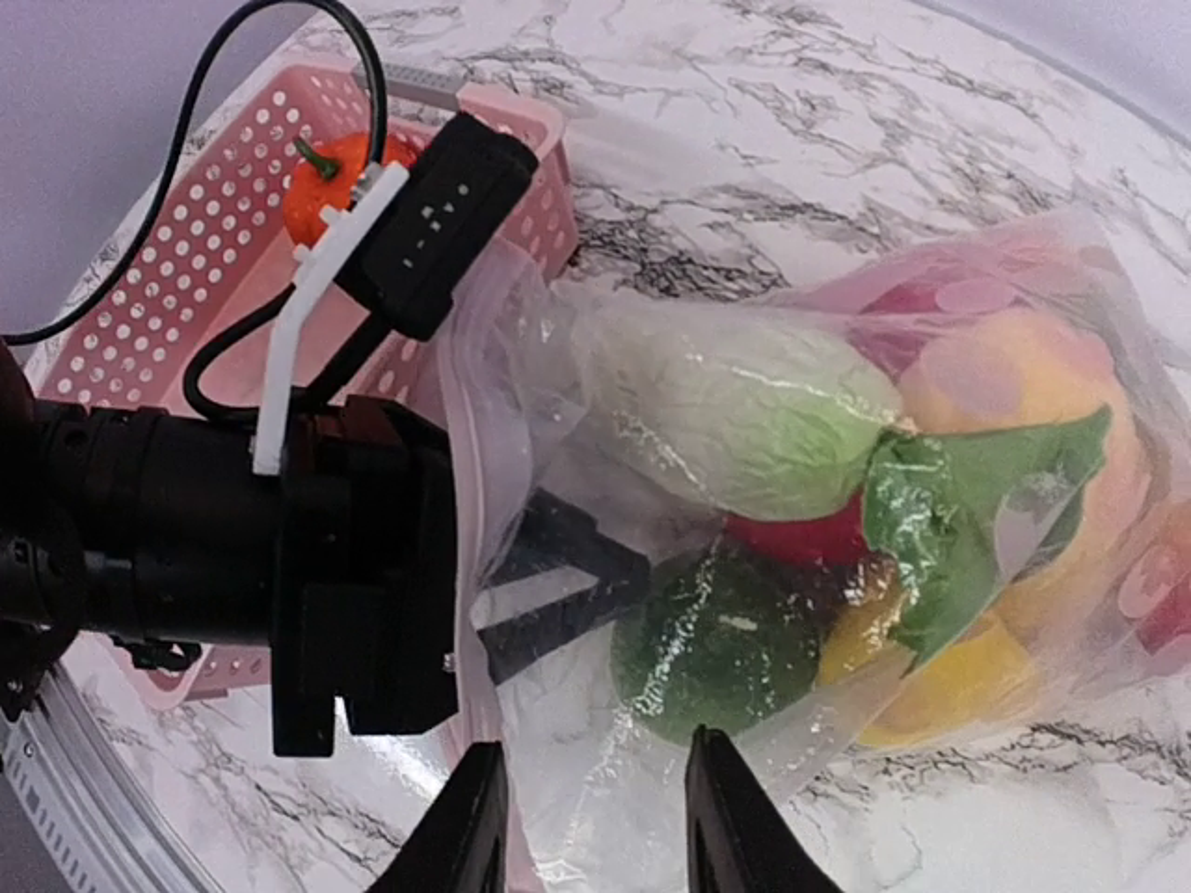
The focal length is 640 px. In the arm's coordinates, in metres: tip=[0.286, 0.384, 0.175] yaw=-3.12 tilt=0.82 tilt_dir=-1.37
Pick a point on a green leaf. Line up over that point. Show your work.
Green leaf: pixel (940, 492)
Where the gripper would land: (662, 701)
Gap right in the picture ≈ 0.073 m
Gap up in the picture ≈ 0.048 m
Picture right, in the arm's axes = (cos(yaw), sin(yaw)) = (cos(-3.12), sin(-3.12)) = (-1.000, -0.022)
Picture up, in the arm's axes = (-sin(yaw), cos(yaw)) = (0.022, -1.000)
Move = gap right × picture right + gap up × picture up = 0.073 × (-1.000, -0.022) + 0.048 × (0.022, -1.000) = (-0.072, -0.050) m
Target = tip + move = (0.286, 0.384) + (-0.072, -0.050) = (0.214, 0.334) m
Length of the move = √((-0.072)² + (-0.050)²) = 0.088 m
Lined up before moving (within 0.02 m)? 0.088 ≥ 0.02, so no
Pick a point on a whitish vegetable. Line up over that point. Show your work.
Whitish vegetable: pixel (747, 410)
Where the gripper would land: (662, 701)
Gap right in the picture ≈ 0.030 m
Gap up in the picture ≈ 0.072 m
Picture right, in the arm's axes = (cos(yaw), sin(yaw)) = (cos(-3.12), sin(-3.12)) = (-1.000, -0.022)
Picture up, in the arm's axes = (-sin(yaw), cos(yaw)) = (0.022, -1.000)
Move = gap right × picture right + gap up × picture up = 0.030 × (-1.000, -0.022) + 0.072 × (0.022, -1.000) = (-0.028, -0.073) m
Target = tip + move = (0.286, 0.384) + (-0.028, -0.073) = (0.258, 0.311) m
Length of the move = √((-0.028)² + (-0.073)²) = 0.078 m
Lined up before moving (within 0.02 m)? 0.078 ≥ 0.02, so no
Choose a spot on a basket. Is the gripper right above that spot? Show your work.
Basket: pixel (216, 259)
Where the gripper would land: (662, 701)
Gap right in the picture ≈ -0.252 m
Gap up in the picture ≈ 0.235 m
Picture right, in the arm's axes = (cos(yaw), sin(yaw)) = (cos(-3.12), sin(-3.12)) = (-1.000, -0.022)
Picture up, in the arm's axes = (-sin(yaw), cos(yaw)) = (0.022, -1.000)
Move = gap right × picture right + gap up × picture up = -0.252 × (-1.000, -0.022) + 0.235 × (0.022, -1.000) = (0.257, -0.229) m
Target = tip + move = (0.286, 0.384) + (0.257, -0.229) = (0.543, 0.155) m
Length of the move = √(0.257² + (-0.229)²) = 0.344 m
Lined up (within 0.02 m)? 0.344 ≥ 0.02, so no
